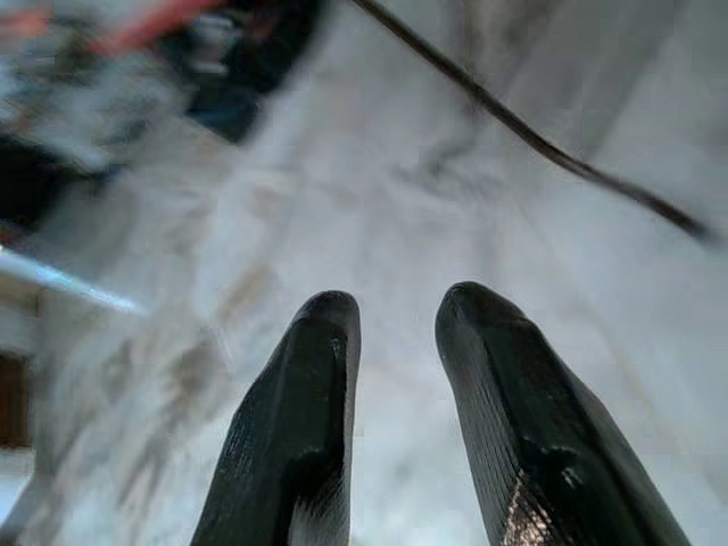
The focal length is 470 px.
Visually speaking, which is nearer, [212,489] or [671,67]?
[212,489]

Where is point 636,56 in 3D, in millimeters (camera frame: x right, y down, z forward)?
(573, -477, 982)

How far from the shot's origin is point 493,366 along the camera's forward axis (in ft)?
0.22

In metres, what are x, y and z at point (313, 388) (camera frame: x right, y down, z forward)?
(-0.008, 0.015, 0.063)

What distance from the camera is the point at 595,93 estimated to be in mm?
1007

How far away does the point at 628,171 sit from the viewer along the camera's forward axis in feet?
2.94

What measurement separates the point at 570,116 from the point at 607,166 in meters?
0.17

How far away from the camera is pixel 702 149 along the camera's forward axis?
0.85m

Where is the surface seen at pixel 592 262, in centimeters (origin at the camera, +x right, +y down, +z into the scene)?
(41.8, -2.9, 86.6)

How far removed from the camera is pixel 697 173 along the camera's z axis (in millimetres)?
839

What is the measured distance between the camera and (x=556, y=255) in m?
0.90

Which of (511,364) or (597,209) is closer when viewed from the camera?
(511,364)

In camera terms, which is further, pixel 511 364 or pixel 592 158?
pixel 592 158

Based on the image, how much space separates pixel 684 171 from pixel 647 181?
2.38 inches

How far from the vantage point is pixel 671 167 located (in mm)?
861

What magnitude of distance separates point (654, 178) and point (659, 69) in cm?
25.3

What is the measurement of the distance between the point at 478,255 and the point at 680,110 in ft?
1.55

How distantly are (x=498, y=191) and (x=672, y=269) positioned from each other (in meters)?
0.39

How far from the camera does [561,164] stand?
80.0cm

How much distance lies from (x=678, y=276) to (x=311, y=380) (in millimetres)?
920

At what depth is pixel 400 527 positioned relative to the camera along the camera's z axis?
86.3 centimetres
